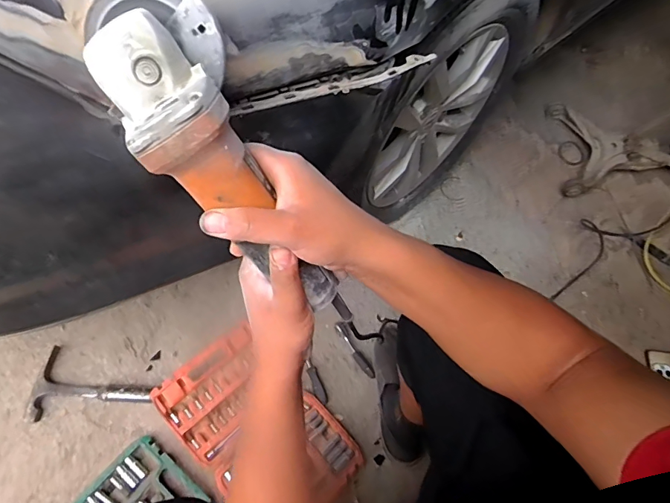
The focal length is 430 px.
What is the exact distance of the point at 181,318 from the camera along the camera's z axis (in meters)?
0.98

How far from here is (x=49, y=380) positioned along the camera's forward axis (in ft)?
2.88

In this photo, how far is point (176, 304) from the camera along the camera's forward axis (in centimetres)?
98.9

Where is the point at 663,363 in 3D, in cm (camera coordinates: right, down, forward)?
(78.8, 26.9, 105.8)

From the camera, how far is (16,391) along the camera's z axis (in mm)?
859

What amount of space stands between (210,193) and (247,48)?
18.0 cm

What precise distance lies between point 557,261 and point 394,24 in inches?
36.61

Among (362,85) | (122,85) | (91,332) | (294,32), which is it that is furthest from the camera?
(91,332)

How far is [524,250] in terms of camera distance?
1.18m

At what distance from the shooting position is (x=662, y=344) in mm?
1102

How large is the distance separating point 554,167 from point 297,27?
1.18m

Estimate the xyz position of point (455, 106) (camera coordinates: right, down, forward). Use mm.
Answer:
(270, -326, 980)

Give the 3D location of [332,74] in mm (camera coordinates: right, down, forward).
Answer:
(-3, -210, 511)

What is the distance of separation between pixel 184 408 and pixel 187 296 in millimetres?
258

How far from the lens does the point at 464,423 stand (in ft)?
1.72

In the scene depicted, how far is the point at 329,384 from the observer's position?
95.2 cm

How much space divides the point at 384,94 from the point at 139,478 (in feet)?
2.64

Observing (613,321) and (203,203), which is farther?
(613,321)

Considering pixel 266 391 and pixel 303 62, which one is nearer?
pixel 266 391

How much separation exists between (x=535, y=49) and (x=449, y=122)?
0.945 feet

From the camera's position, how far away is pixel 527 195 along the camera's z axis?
129.3cm

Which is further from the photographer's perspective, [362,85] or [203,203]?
[362,85]

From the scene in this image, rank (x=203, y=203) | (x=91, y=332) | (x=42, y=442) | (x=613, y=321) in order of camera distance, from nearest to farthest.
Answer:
1. (x=203, y=203)
2. (x=42, y=442)
3. (x=91, y=332)
4. (x=613, y=321)
